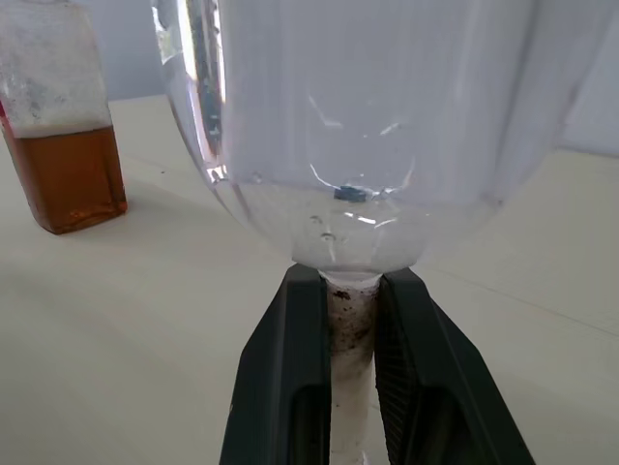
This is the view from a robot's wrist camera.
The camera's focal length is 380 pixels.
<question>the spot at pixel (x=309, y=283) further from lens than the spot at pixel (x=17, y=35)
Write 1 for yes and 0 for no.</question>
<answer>0</answer>
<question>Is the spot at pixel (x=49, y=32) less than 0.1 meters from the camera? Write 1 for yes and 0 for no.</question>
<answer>0</answer>
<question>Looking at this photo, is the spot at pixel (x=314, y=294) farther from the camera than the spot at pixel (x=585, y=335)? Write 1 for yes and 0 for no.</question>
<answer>0</answer>
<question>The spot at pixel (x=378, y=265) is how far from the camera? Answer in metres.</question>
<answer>0.076 meters</answer>
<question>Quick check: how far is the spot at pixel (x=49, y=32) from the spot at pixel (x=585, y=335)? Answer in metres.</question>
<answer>0.367 meters</answer>
